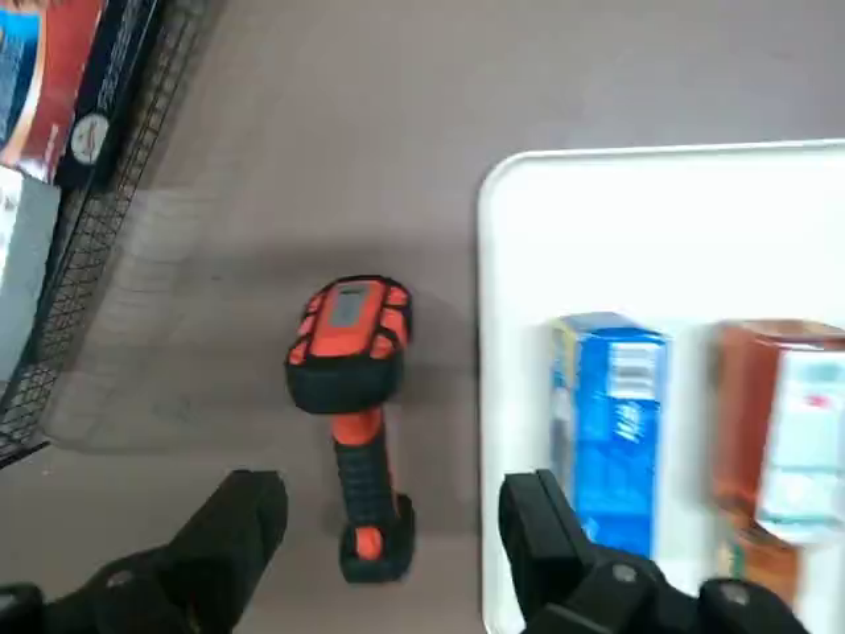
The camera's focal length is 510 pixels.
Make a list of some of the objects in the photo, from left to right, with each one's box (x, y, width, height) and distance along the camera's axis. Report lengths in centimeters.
- black wire basket: [0, 0, 206, 469]; 37.2 cm
- red box: [0, 0, 104, 182]; 29.5 cm
- white box: [0, 166, 59, 216]; 34.3 cm
- black box: [55, 0, 110, 188]; 31.1 cm
- red black barcode scanner: [285, 275, 130, 307]; 28.6 cm
- white tray: [478, 141, 367, 493]; 33.6 cm
- blue box: [551, 313, 116, 243]; 30.0 cm

